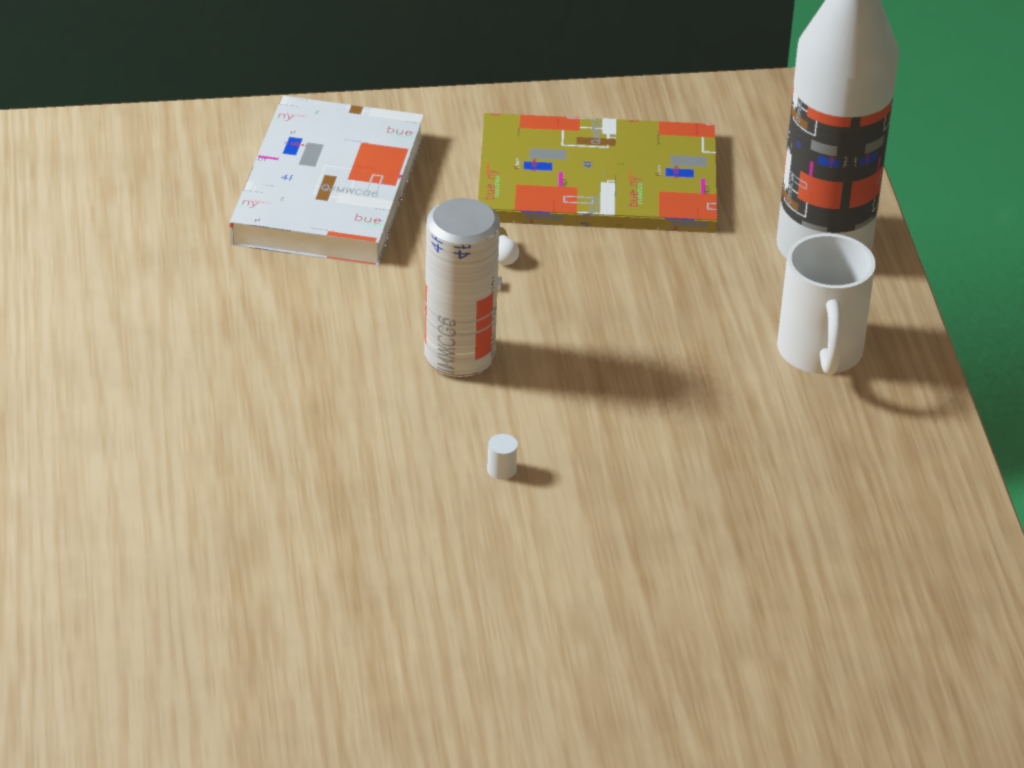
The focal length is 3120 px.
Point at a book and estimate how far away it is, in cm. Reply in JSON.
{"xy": [599, 172], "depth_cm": 250.8}
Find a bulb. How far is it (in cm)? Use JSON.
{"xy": [507, 249], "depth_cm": 242.0}
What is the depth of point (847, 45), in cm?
231.1
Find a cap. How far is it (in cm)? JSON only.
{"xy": [502, 456], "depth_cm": 223.1}
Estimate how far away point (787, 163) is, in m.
2.408
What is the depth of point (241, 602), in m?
2.142
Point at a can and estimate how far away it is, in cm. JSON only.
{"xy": [461, 287], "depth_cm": 226.8}
